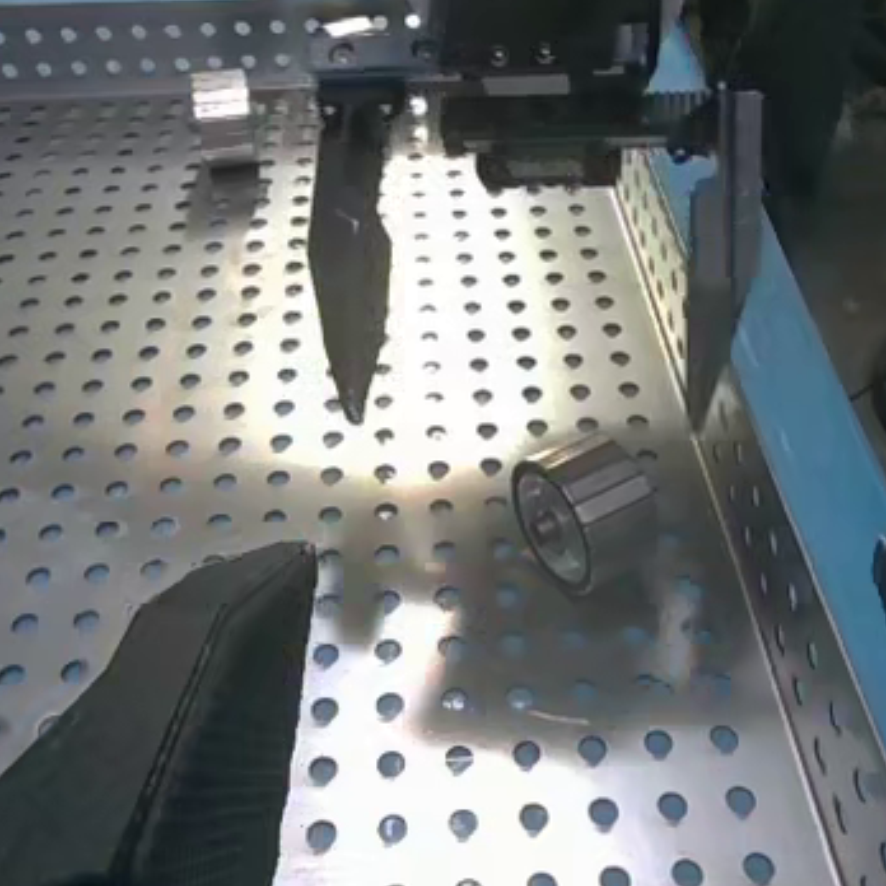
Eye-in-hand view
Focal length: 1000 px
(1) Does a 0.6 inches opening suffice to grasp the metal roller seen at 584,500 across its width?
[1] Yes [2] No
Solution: 2
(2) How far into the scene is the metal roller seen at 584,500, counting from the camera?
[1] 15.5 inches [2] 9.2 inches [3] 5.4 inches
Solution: 2
